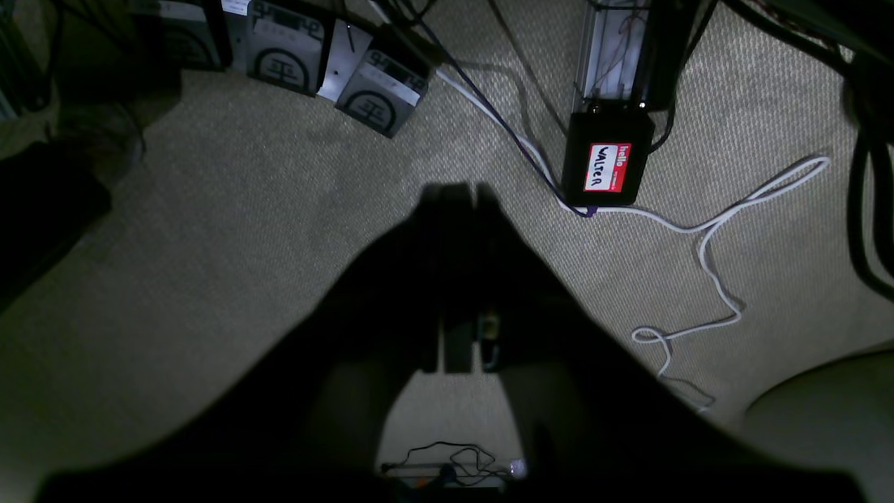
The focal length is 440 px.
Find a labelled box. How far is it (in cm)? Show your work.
Location: (605, 163)
Edges: (601, 206), (614, 102)
Apparent size = sqrt((614 - 601)^2 + (206 - 102)^2) = 105 px
Real size: about 12.1 cm
Depth = focal length * real size / apparent size = 440 * 12.1 / 105 = 50.7 cm
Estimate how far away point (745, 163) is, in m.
0.535
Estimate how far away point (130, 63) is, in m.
0.479
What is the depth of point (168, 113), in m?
0.514
